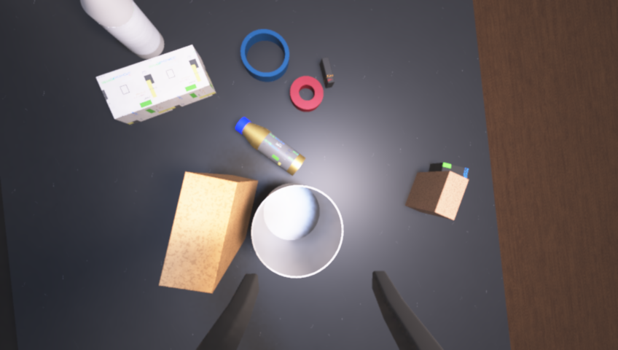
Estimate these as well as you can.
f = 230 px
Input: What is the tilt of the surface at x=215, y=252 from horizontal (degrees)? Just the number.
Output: 0
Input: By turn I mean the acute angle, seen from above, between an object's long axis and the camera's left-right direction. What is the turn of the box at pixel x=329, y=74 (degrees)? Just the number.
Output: 75
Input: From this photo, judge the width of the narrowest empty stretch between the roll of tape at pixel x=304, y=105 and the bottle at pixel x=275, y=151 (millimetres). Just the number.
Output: 73
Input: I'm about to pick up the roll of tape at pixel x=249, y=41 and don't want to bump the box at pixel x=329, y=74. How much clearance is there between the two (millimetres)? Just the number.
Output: 63
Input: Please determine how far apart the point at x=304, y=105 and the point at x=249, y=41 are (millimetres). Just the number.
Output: 160
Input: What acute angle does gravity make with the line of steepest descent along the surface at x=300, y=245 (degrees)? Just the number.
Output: 0
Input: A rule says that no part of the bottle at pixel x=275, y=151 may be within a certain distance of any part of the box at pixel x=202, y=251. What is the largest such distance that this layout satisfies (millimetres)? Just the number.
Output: 47
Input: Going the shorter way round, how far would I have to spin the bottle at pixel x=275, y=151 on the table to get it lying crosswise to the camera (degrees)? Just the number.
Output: 36
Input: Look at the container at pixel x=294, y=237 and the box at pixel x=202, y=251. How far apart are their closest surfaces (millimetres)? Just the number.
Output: 21
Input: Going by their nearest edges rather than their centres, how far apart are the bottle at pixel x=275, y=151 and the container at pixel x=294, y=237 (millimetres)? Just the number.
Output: 14
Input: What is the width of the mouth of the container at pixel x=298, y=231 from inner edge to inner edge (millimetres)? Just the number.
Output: 114
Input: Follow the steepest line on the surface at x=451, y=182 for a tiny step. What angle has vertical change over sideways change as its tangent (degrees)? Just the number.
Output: 0
